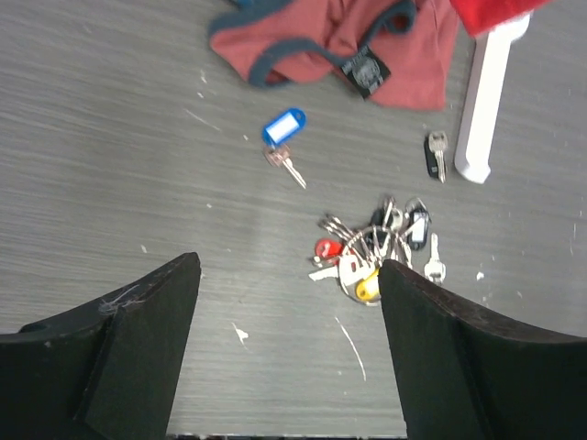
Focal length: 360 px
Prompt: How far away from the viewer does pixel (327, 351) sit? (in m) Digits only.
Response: 0.370

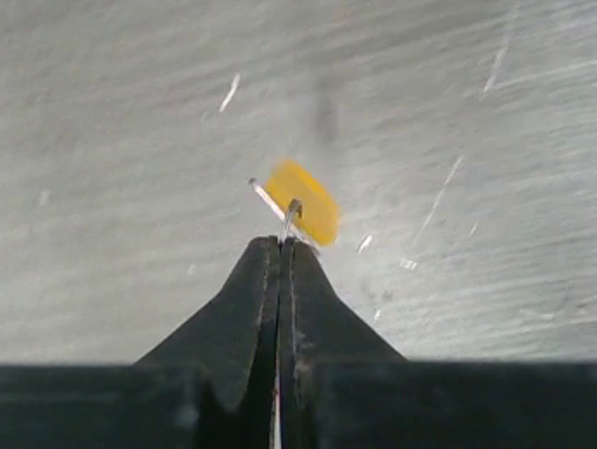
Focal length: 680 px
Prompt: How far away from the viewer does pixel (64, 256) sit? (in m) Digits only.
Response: 0.272

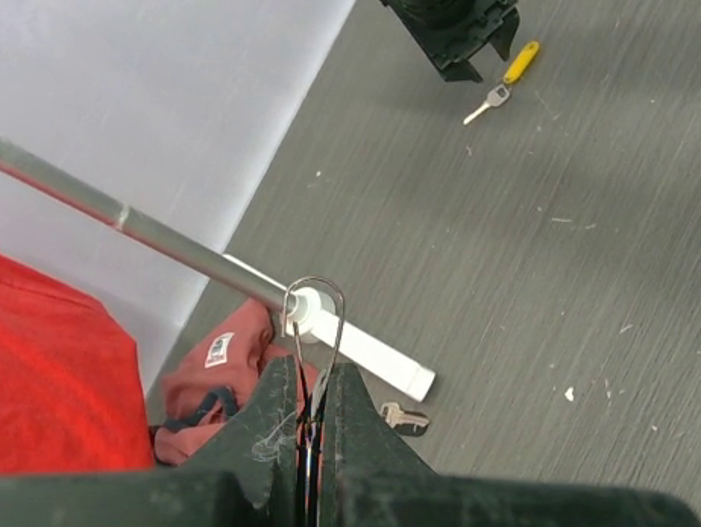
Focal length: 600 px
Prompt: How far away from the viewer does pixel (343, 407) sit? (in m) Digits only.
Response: 0.106

